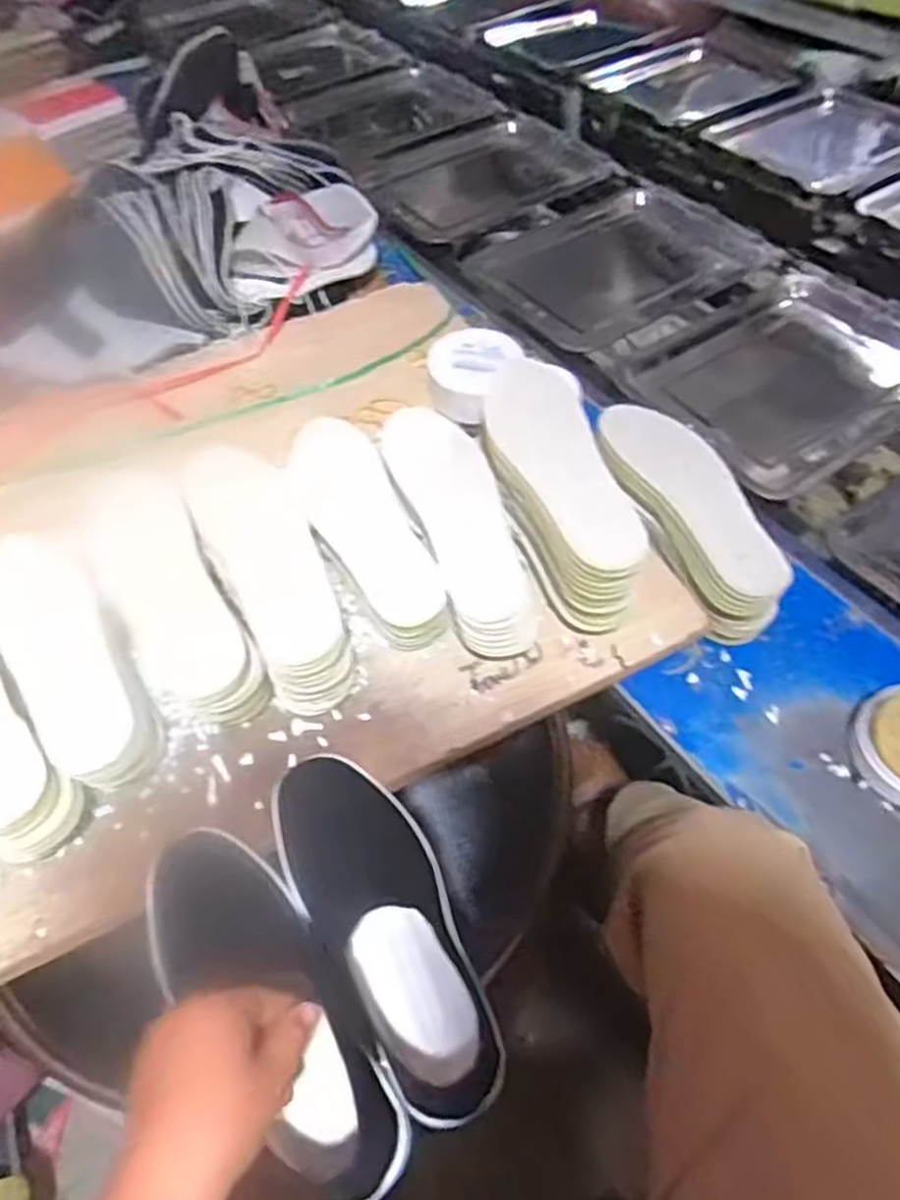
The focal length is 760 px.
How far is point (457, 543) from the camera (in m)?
0.69
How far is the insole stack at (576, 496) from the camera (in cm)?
72.6
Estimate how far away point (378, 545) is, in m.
0.68
